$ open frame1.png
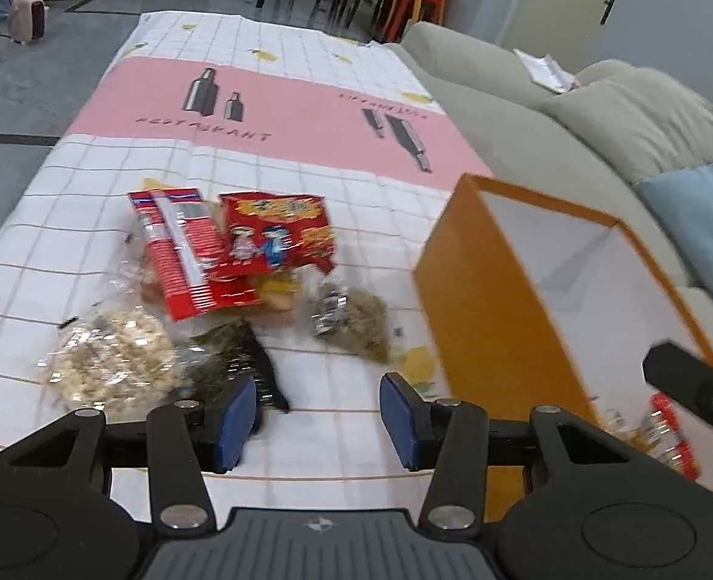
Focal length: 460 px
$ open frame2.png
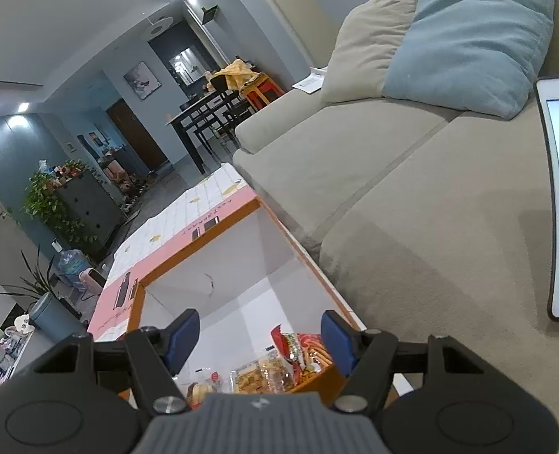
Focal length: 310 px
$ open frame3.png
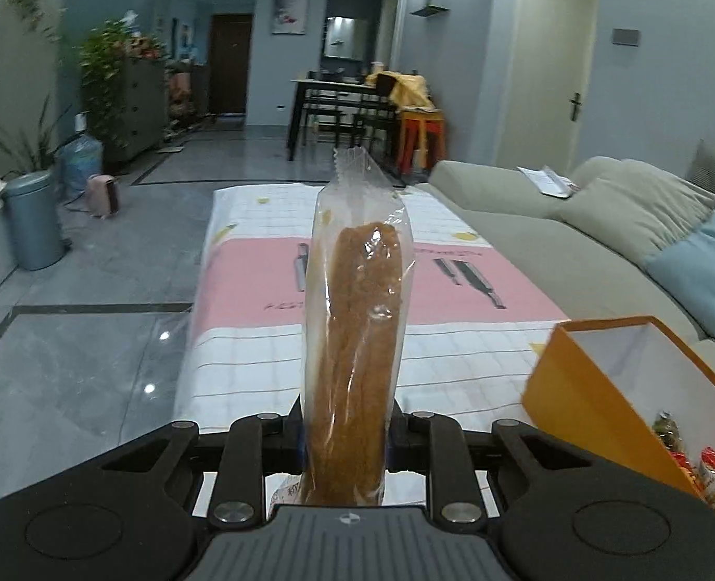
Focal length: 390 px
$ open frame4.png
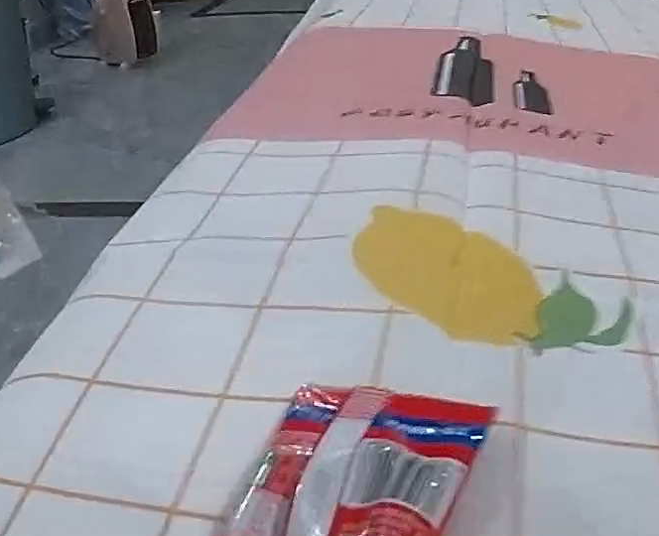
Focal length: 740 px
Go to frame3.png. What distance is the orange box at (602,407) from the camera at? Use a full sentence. Seen from the camera, the orange box at (602,407) lies at a depth of 0.294 m.
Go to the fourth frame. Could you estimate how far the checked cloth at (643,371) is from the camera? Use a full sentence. The checked cloth at (643,371) has a depth from the camera of 0.237 m.
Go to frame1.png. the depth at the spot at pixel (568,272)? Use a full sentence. Looking through the camera, the spot at pixel (568,272) is about 0.468 m away.
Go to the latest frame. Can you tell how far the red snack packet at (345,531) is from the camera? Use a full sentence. From the lens, the red snack packet at (345,531) is about 0.145 m away.
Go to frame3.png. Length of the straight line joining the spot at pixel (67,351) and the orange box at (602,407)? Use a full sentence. The distance from the spot at pixel (67,351) to the orange box at (602,407) is 1.256 m.
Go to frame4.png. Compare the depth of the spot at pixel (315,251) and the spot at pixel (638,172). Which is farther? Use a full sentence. Checking the spot at pixel (315,251) against the spot at pixel (638,172), the farther from the camera turns out to be the spot at pixel (638,172).
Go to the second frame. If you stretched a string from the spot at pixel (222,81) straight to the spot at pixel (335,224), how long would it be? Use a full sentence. The spot at pixel (222,81) and the spot at pixel (335,224) sit about 3.148 m from each other.
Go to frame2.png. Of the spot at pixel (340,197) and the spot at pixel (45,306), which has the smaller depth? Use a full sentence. Between the spot at pixel (340,197) and the spot at pixel (45,306), the one more in the foreground is the spot at pixel (340,197).
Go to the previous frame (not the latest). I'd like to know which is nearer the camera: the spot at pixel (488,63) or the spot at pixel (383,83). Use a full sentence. Of the spot at pixel (488,63) and the spot at pixel (383,83), nearest the camera position is the spot at pixel (488,63).
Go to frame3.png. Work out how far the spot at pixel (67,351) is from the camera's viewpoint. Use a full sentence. The depth of the spot at pixel (67,351) is 0.913 m.
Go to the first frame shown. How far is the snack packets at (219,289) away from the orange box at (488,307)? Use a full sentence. The Euclidean distance from the snack packets at (219,289) to the orange box at (488,307) measures 0.184 m.
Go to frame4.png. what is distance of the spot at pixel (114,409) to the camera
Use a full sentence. The range from the camera to the spot at pixel (114,409) is 0.232 m.
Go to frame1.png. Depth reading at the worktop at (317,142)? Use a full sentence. The distance from the camera to the worktop at (317,142) is 0.560 m.
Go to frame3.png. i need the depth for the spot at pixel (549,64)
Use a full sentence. Measured from the camera, the spot at pixel (549,64) is 2.344 m away.
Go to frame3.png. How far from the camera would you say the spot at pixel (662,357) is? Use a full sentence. The spot at pixel (662,357) lies at roughly 0.401 m from the camera.
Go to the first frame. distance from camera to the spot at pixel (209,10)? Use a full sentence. From where the picture was taken, the spot at pixel (209,10) is about 2.452 m away.
